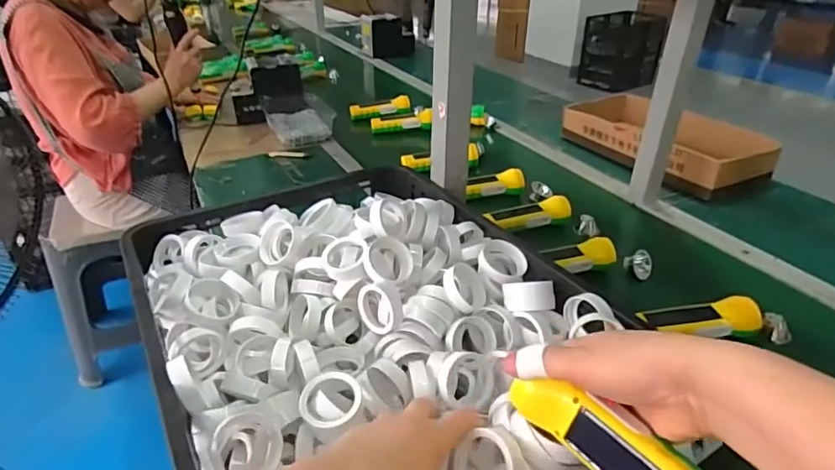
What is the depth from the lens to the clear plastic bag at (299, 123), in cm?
130.7
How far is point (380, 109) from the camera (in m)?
1.41
